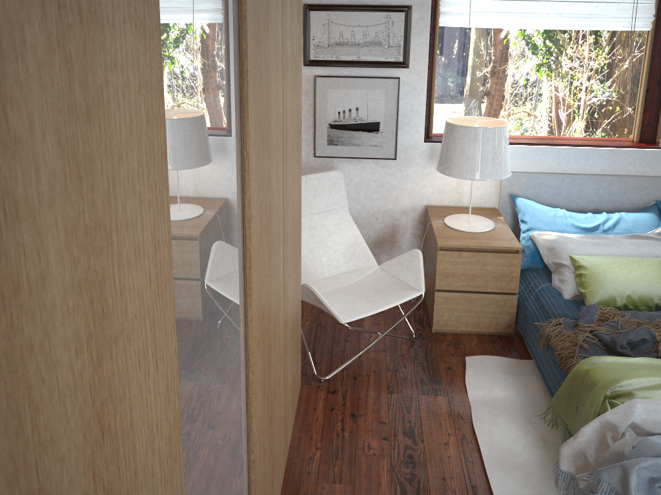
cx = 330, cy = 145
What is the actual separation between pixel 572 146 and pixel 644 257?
796 mm

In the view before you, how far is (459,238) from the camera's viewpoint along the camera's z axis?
2959 mm

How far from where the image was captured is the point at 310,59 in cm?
332

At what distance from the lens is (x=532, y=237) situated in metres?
3.11

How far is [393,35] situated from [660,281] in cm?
185

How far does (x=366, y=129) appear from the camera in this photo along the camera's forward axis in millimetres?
3387

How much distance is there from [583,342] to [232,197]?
1.98 m

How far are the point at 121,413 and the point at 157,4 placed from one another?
1.37ft

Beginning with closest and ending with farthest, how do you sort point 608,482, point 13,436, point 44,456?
1. point 13,436
2. point 44,456
3. point 608,482

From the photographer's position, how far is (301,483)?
2.03 metres

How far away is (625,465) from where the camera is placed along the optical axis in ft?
5.40

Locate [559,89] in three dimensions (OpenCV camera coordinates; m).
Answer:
(1.39, -0.34, 3.43)

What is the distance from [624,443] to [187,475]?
156 centimetres

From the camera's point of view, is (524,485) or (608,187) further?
(608,187)

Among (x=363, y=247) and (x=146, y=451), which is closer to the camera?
(x=146, y=451)

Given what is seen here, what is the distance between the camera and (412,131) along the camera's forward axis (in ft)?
11.2

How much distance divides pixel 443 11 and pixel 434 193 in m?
1.10

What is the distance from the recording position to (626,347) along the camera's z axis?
2.28 metres

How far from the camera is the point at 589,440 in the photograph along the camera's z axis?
185cm

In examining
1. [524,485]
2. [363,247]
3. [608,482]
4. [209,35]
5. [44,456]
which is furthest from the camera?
[363,247]

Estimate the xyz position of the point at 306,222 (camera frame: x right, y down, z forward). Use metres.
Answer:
(-0.13, 0.41, 3.04)

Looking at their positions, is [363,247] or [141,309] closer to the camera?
[141,309]

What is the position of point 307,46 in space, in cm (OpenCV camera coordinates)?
(-13, -58, 329)
